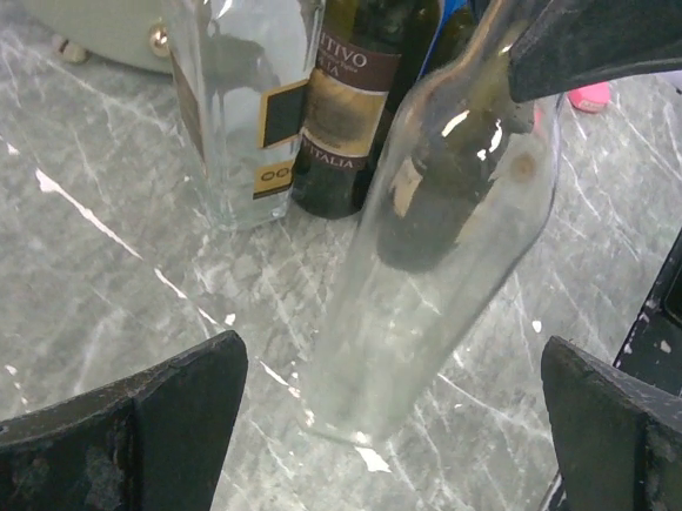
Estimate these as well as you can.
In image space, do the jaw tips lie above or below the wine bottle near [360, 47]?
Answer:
Below
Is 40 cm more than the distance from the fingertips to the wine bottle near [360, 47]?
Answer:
Yes
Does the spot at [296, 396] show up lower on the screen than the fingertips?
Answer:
Yes
